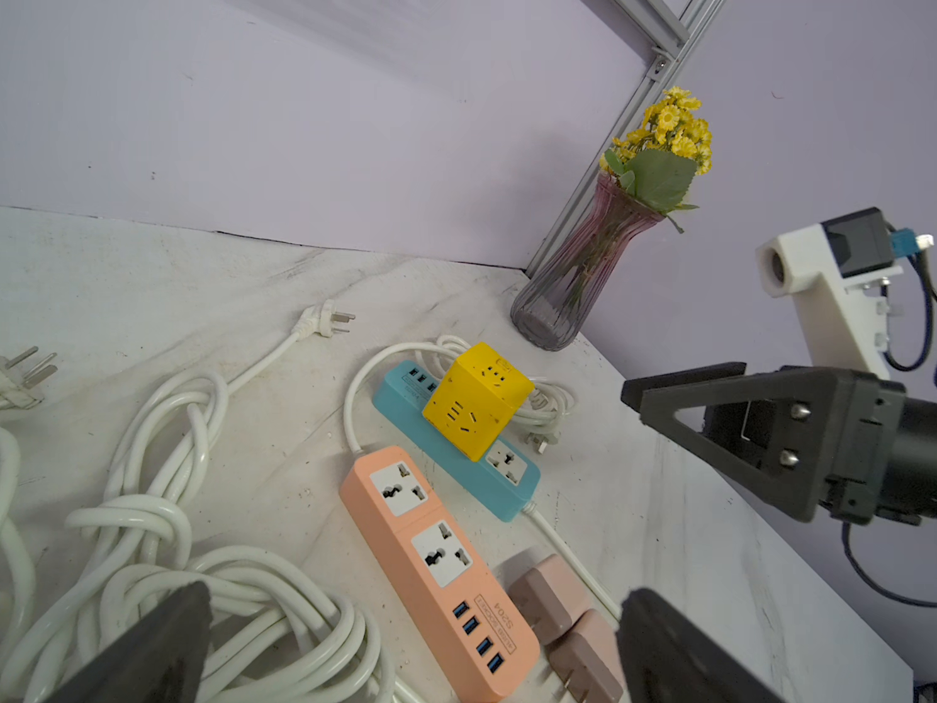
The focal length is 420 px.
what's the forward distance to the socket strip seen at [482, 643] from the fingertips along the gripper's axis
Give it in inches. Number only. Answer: 3.7
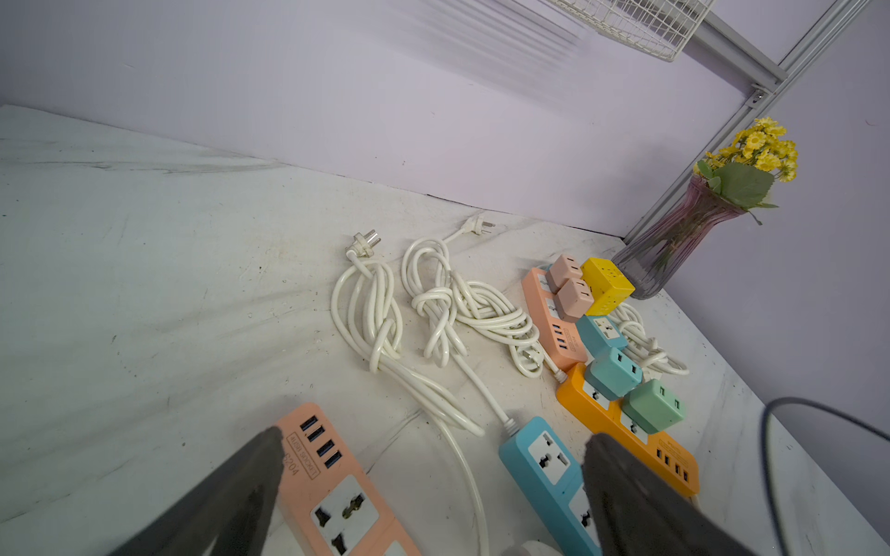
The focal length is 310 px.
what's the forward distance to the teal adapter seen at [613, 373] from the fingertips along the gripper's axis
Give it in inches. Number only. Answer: 8.2
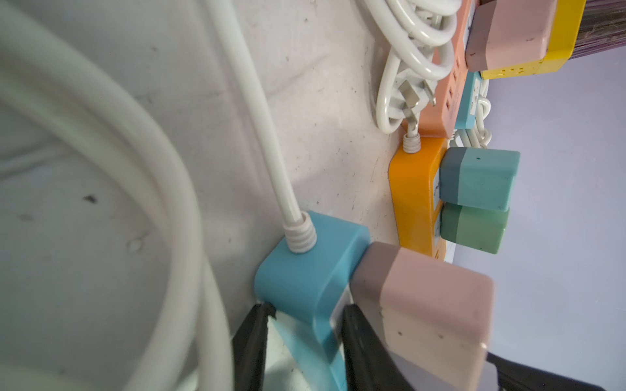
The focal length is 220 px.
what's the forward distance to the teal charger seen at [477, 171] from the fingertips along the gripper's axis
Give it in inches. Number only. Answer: 3.5
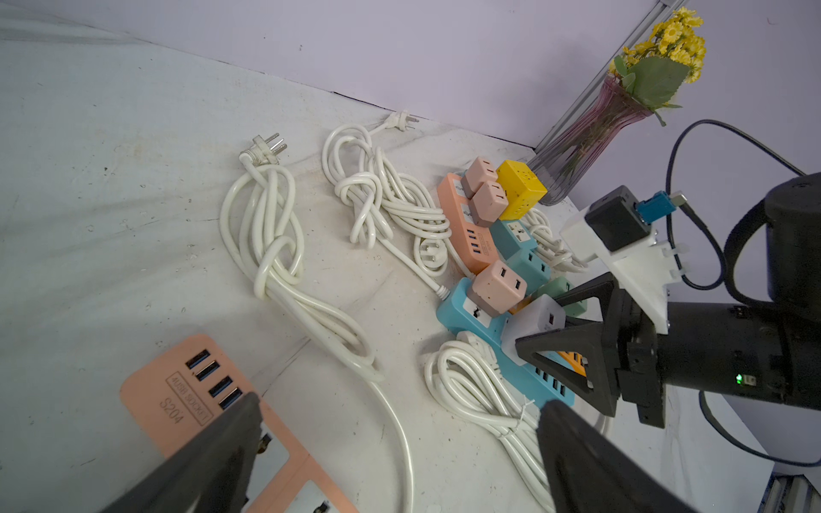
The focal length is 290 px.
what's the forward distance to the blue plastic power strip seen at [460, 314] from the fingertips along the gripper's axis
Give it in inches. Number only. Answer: 7.0
